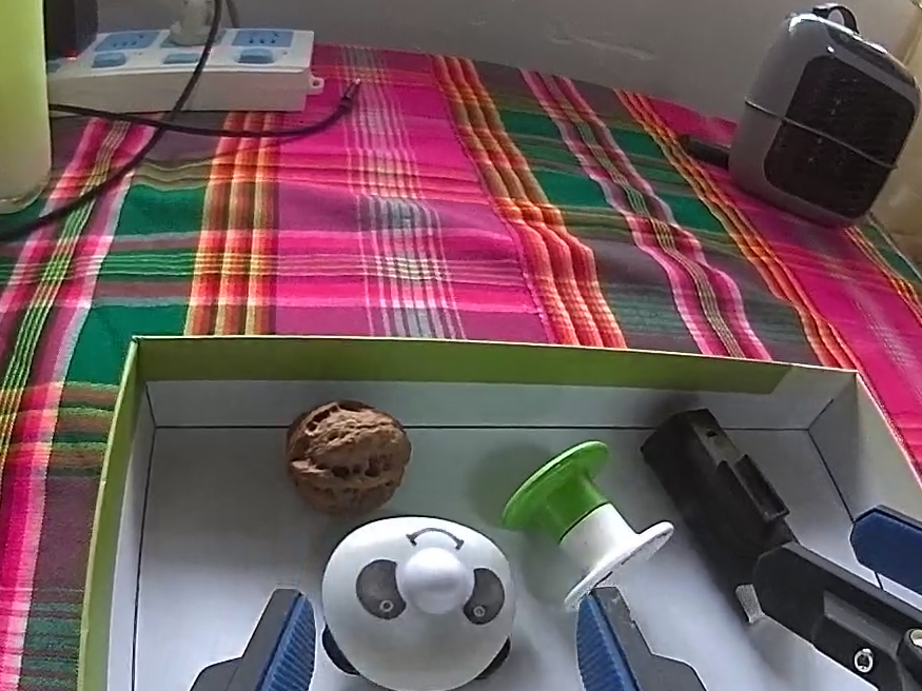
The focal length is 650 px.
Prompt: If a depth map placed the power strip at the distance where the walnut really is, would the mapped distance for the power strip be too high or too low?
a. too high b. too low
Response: b

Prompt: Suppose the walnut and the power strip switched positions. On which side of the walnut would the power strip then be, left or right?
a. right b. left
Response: a

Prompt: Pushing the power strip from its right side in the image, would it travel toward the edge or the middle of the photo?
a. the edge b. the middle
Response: a

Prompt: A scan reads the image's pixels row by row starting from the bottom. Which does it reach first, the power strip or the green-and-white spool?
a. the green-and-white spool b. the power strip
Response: a

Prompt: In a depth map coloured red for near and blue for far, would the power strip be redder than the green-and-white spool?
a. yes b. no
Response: b

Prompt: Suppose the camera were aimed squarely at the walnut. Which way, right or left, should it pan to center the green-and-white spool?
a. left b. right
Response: b

